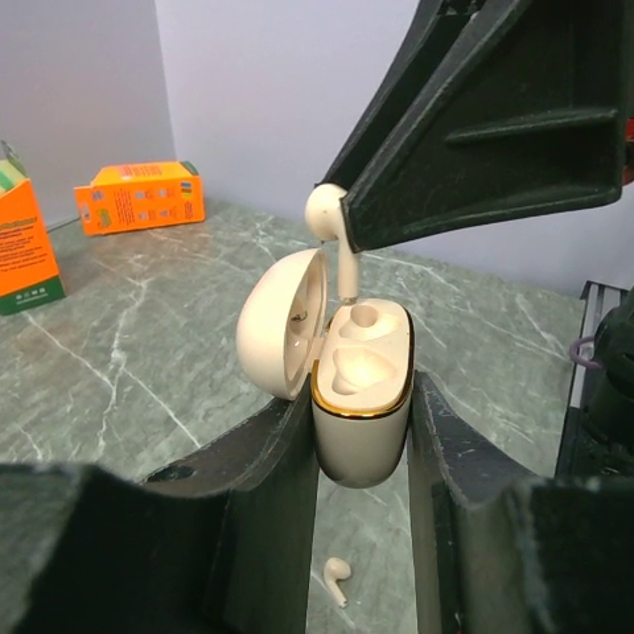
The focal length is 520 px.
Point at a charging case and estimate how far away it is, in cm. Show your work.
Position in the image: (357, 359)
Edges: (268, 270), (403, 438)
Apparent span = sqrt((403 - 268)^2 + (438 - 270)^2) = 216 px
Physical span ≈ 4.9 cm
Depth = focal length * physical span / apparent span = 520 * 4.9 / 216 = 11.8 cm
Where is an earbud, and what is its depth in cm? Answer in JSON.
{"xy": [336, 568], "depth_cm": 35.0}
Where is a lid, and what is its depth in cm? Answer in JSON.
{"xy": [280, 320], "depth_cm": 10.6}
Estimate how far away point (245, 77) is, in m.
0.765
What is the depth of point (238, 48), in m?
0.745
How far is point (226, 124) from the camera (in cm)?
82.0
